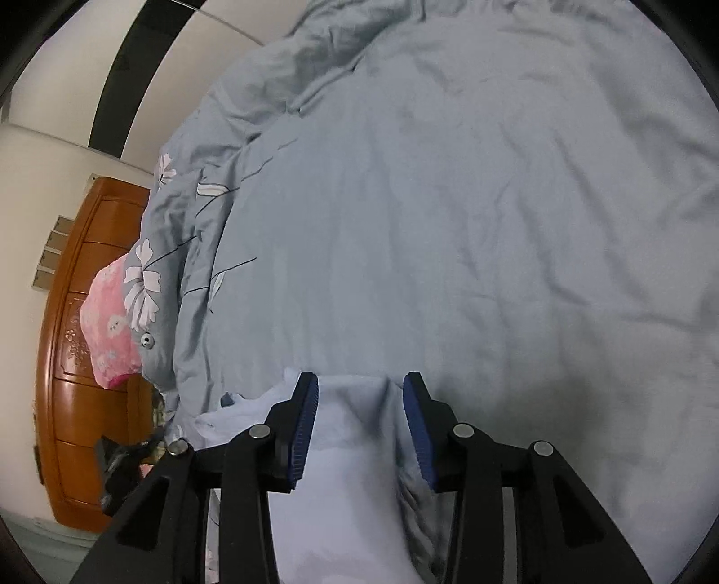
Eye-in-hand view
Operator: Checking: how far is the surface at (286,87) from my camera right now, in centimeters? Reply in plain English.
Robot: From the lens, the surface at (286,87) is about 35.1 cm away.
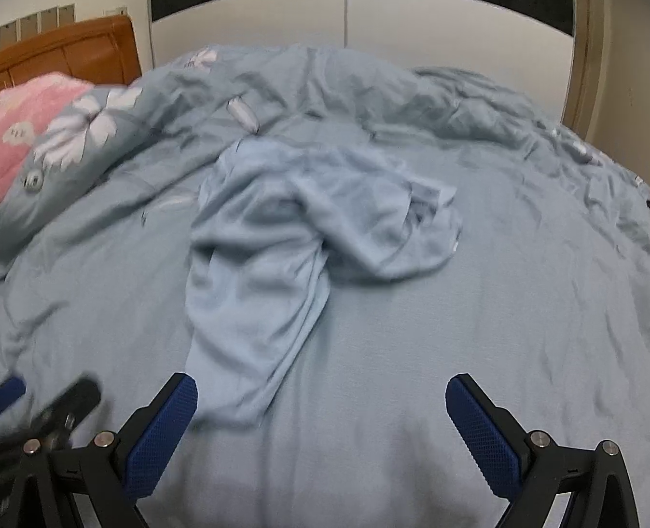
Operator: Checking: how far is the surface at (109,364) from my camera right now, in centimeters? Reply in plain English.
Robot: From the lens, the surface at (109,364) is about 15.6 cm away.
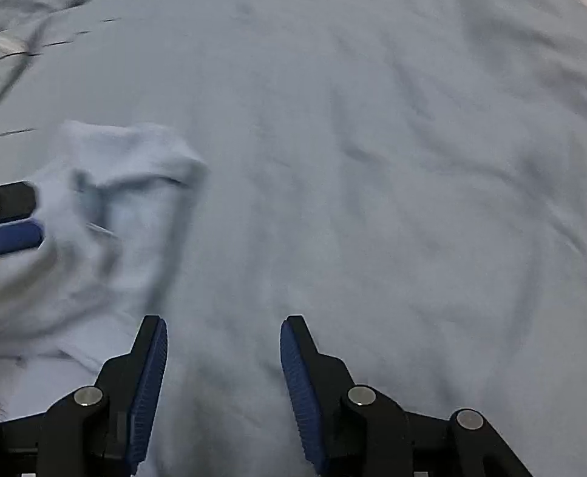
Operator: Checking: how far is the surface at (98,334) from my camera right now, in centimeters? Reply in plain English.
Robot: From the lens, the surface at (98,334) is about 17.0 cm away.
